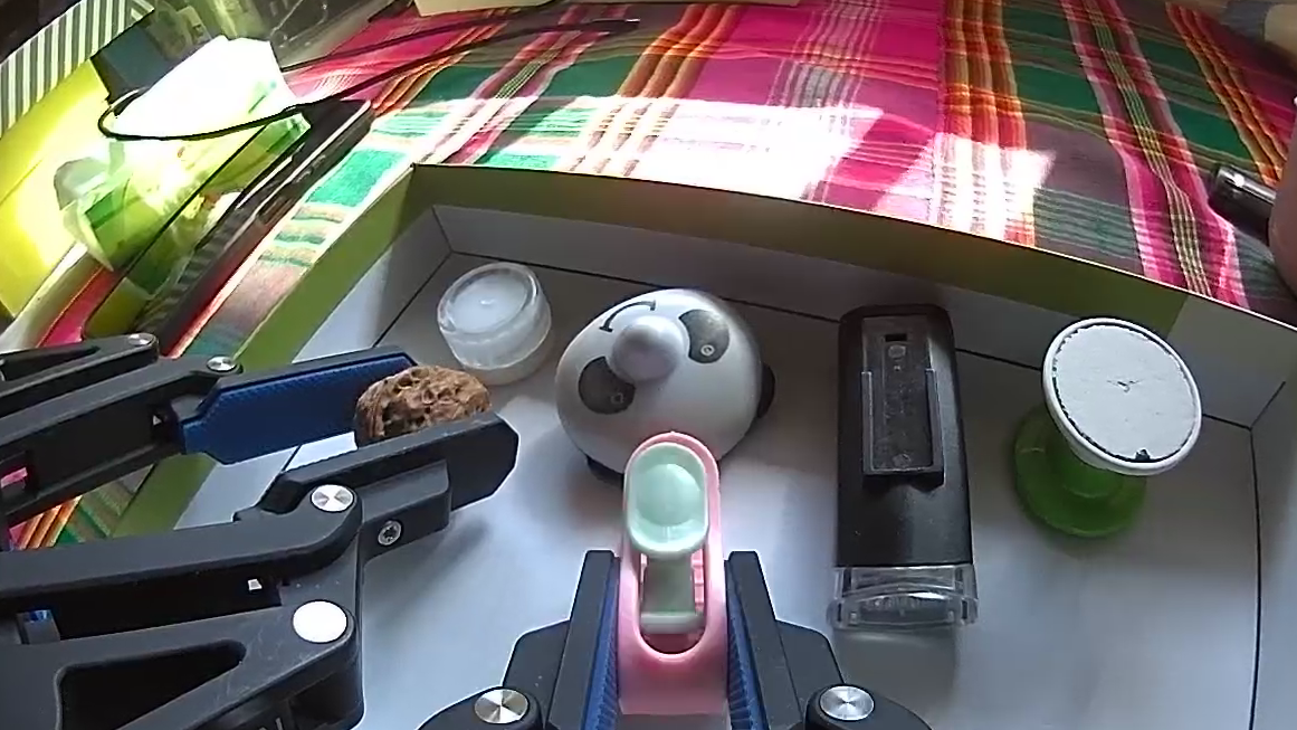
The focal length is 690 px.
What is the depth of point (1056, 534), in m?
0.124
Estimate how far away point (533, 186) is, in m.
0.172
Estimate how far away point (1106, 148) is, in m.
0.200
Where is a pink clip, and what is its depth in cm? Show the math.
Pixel: (670, 556)
Endpoints: (619, 574), (723, 574)
Span in the image = 723 - 619 = 104 px
True span ≈ 1.7 cm
Depth = focal length × true span / span in the image = 690 × 1.7 / 104 = 11.3 cm
